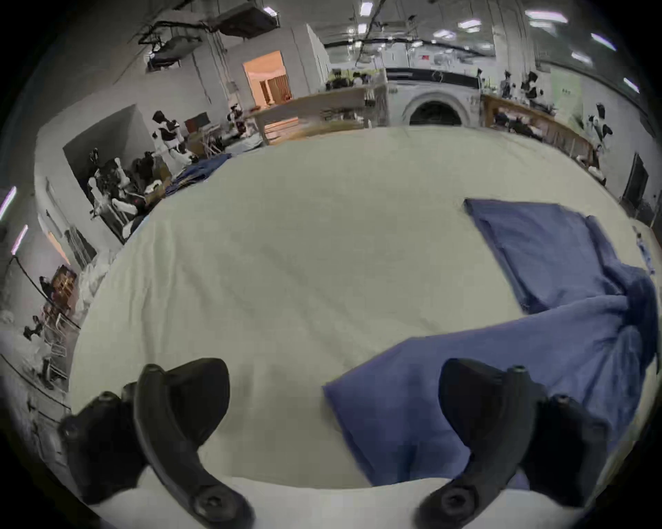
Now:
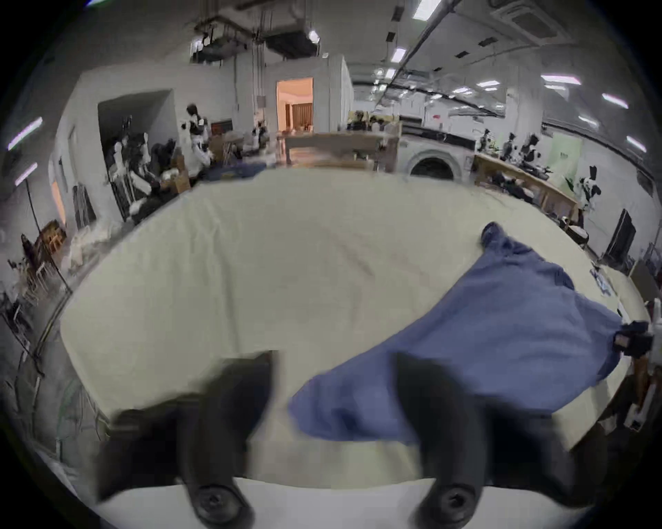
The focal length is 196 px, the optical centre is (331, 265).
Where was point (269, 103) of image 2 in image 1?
[240, 86]
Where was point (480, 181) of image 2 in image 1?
[492, 124]
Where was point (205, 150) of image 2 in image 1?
[183, 151]
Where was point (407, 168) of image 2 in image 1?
[404, 117]
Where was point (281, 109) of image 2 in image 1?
[256, 88]
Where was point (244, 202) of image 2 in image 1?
[186, 222]
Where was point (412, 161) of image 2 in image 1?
[408, 108]
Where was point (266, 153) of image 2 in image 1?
[249, 135]
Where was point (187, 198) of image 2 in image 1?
[143, 227]
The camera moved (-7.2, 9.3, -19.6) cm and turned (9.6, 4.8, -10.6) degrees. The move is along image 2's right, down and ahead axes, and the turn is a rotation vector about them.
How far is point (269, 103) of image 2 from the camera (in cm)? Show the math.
Match in image 1: (240, 86)
Lens distortion: too large to triangulate
Depth: about 451.9 cm
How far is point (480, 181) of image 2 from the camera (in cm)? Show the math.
Match in image 1: (492, 124)
Lens distortion: too large to triangulate
Depth: about 116.9 cm
